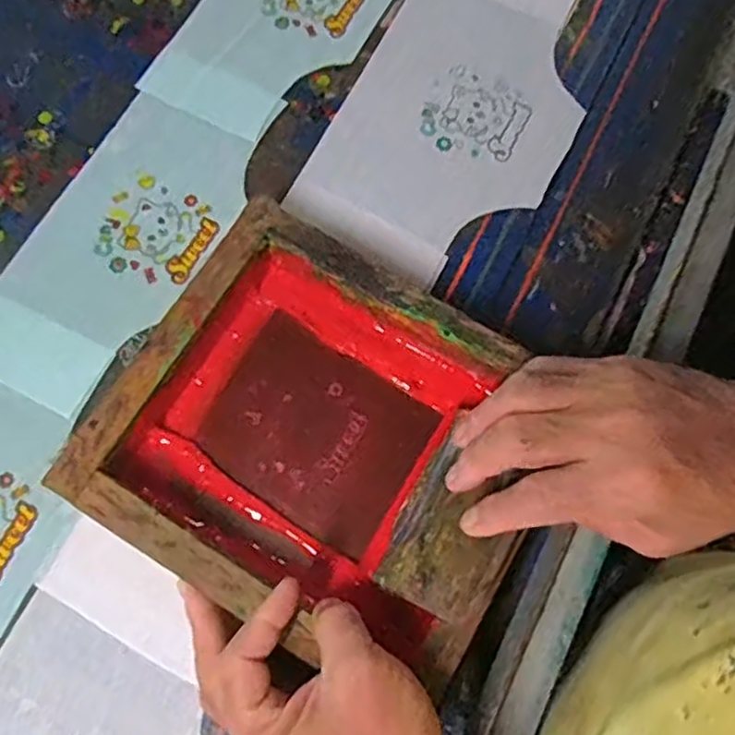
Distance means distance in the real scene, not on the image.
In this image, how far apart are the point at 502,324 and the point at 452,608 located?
0.225 m

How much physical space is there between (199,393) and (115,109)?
25.1 cm

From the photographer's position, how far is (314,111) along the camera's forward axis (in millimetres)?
554

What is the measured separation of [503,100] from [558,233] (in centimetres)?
12.3

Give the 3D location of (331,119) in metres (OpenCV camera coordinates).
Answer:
(-0.029, -0.194, 0.552)

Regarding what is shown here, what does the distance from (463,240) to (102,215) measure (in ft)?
0.886

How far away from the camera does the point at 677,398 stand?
13.16 inches

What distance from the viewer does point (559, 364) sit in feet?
1.186

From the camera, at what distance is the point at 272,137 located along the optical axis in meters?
0.550

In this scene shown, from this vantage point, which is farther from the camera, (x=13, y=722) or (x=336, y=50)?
(x=336, y=50)

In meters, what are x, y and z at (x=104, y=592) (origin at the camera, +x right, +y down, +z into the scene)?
(-0.166, 0.142, 0.444)

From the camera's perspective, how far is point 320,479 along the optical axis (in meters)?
0.468

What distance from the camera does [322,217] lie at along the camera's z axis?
526mm

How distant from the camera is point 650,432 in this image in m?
0.319

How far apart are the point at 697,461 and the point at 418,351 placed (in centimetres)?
21.3

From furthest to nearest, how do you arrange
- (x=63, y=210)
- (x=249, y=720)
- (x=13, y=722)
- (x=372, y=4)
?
(x=372, y=4)
(x=63, y=210)
(x=13, y=722)
(x=249, y=720)

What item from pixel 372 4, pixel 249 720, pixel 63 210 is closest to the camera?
pixel 249 720

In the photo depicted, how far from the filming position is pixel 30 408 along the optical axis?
47.8 centimetres

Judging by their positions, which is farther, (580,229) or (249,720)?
(580,229)

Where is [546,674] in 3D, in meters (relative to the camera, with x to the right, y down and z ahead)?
(0.114, 0.197, 0.451)

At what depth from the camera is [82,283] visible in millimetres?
506

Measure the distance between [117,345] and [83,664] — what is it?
0.205 meters

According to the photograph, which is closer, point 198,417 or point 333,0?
point 198,417
